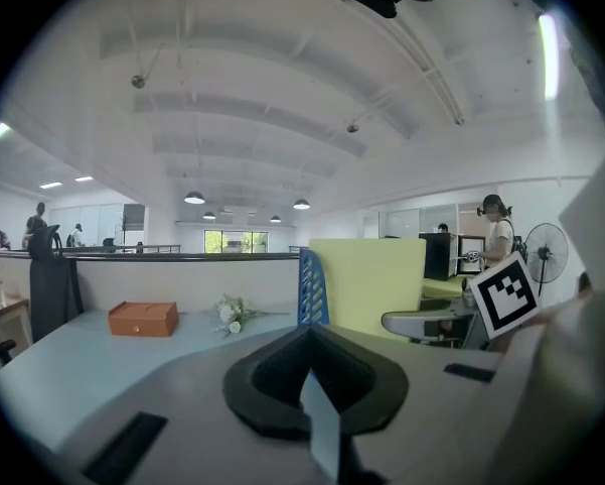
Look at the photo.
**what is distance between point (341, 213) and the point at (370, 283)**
About 15.3 ft

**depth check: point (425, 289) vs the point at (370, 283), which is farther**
Point (425, 289)

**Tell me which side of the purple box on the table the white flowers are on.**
The box is orange-brown, not purple; the flowers are to its right.

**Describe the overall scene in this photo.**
A wide-angle view shows a light-colored tabletop in a large white room with a curved, beamed ceiling and hanging lamps. An orange-brown box, a bunch of white flowers, a blue perforated object and a pale yellow panel are on the table, with gripper parts in the foreground. People are visible in the background, and a fan stands on the right.

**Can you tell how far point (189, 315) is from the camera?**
About 1.8 ft

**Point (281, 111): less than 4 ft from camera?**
No

